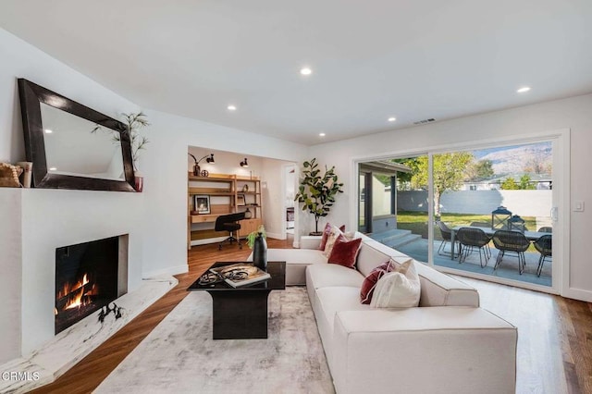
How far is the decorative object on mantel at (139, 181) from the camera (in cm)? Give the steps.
Endpoints: (138, 172), (139, 192)
Physical size ≈ 26.1 cm
Apparent size = √((139 - 138)² + (192 - 172)²) = 20 px
Focal length ≈ 240 px
Distance = focal length · physical size / apparent size = 240 · 26.1 / 20 = 313.2 cm
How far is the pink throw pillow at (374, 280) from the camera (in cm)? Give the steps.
Endpoints: (390, 260), (361, 303)
Physical size ≈ 40.2 cm
Apparent size = √((390 - 361)² + (303 - 260)²) = 52 px
Distance = focal length · physical size / apparent size = 240 · 40.2 / 52 = 185.5 cm
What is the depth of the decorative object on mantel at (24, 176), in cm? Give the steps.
Endpoints: (24, 161), (27, 188)
Physical size ≈ 21.6 cm
Apparent size = √((27 - 24)² + (188 - 161)²) = 27 px
Distance = focal length · physical size / apparent size = 240 · 21.6 / 27 = 192.0 cm
